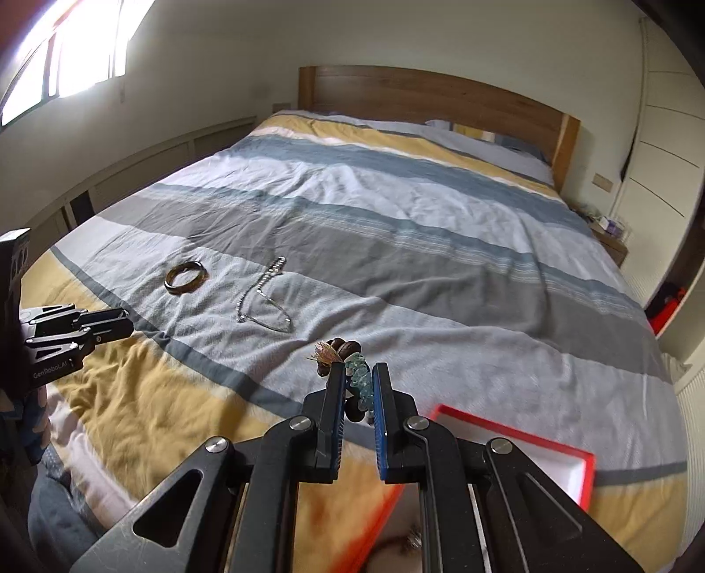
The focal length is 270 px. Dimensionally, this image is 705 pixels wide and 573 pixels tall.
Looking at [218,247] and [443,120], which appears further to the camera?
[443,120]

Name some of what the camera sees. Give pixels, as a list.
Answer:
- nightstand [610,238]

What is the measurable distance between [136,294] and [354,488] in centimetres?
42.4

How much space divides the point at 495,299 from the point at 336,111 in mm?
1708

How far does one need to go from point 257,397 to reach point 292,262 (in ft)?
0.765

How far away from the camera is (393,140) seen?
114.7 cm

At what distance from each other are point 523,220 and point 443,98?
1.121 meters

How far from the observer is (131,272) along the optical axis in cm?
37.3

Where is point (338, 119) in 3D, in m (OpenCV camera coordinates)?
(-0.113, -1.009, 1.270)

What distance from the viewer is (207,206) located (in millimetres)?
568

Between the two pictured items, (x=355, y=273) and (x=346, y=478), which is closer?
(x=346, y=478)

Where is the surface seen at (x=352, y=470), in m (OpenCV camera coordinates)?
(-0.006, 0.156, 0.215)

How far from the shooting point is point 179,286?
13.94 inches

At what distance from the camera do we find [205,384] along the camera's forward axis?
258mm

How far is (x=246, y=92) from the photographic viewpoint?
4.867ft

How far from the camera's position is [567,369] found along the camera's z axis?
0.960ft

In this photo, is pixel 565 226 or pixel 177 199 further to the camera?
pixel 565 226

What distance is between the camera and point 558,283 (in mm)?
445
